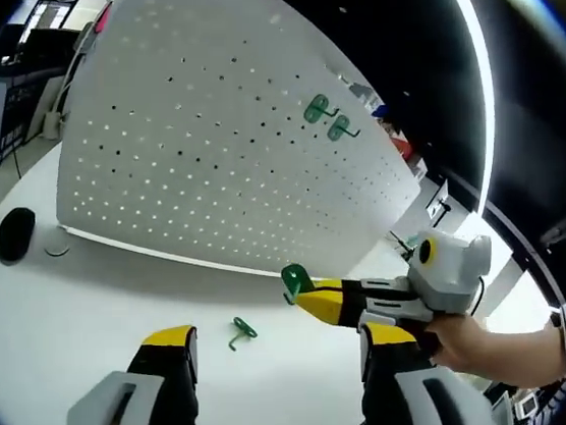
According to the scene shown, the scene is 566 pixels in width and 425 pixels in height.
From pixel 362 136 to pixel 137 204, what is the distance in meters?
0.360

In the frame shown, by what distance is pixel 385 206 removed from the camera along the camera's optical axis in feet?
1.572

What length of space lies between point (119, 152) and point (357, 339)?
580 mm

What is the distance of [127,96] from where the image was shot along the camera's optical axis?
16.6 cm

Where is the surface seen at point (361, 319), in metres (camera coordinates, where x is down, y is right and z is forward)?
(0.088, 0.067, 0.155)

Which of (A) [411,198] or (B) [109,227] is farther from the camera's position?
(A) [411,198]

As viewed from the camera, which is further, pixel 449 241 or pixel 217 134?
pixel 217 134

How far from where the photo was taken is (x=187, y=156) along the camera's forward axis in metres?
0.243

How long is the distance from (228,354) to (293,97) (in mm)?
352

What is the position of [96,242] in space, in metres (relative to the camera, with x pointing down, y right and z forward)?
(0.040, -0.288, 0.237)

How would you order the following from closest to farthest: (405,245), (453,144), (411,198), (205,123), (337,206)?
(205,123), (337,206), (411,198), (405,245), (453,144)

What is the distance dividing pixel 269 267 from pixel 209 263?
0.427 feet

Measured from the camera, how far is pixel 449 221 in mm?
4062

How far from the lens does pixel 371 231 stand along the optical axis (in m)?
0.520

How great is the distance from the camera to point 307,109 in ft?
0.877

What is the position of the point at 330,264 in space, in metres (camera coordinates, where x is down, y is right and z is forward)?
(0.132, 0.122, 0.532)

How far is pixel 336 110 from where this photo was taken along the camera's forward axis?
0.928 ft

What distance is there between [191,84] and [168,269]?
27.1 cm

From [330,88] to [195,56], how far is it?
7.00 inches

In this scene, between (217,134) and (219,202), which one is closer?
(217,134)

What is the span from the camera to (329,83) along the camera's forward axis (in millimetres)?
252

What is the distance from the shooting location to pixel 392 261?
1367 millimetres

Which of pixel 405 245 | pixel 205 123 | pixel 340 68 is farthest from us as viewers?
pixel 340 68
